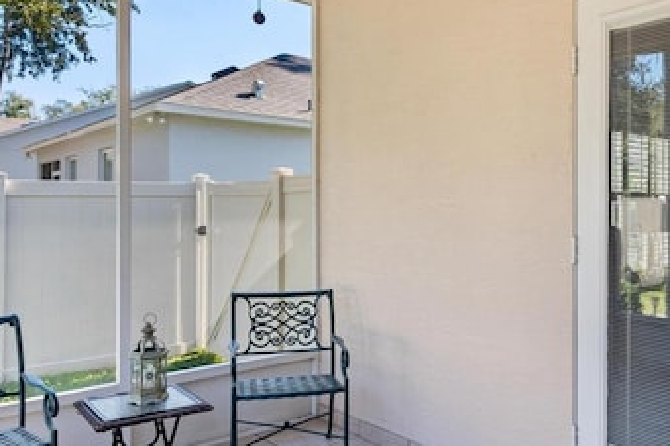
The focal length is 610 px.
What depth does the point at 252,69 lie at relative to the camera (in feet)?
11.9

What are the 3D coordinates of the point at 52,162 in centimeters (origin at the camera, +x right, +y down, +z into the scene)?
(-133, -30, 311)

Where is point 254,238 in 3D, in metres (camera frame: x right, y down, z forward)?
(-0.46, 0.09, 3.72)

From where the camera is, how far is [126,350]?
128 inches

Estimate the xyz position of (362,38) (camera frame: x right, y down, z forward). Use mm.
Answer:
(167, -1062, 3460)

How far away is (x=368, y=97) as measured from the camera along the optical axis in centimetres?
344

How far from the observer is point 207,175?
3.51 m

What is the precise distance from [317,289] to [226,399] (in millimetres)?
792

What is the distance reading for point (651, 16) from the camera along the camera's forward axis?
2.09m

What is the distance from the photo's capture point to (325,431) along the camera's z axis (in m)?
3.62

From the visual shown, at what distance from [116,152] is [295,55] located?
3.93 feet

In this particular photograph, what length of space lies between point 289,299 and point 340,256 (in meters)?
0.39

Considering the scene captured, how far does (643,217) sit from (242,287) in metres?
2.30

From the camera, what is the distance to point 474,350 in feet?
9.23

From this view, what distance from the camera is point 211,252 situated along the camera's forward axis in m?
3.55

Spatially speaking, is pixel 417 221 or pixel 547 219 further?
pixel 417 221

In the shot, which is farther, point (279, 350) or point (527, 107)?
point (279, 350)

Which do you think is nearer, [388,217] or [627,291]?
[627,291]

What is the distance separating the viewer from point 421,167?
3090 mm

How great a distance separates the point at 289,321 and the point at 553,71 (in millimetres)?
2018

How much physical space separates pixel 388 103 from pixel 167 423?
204 cm
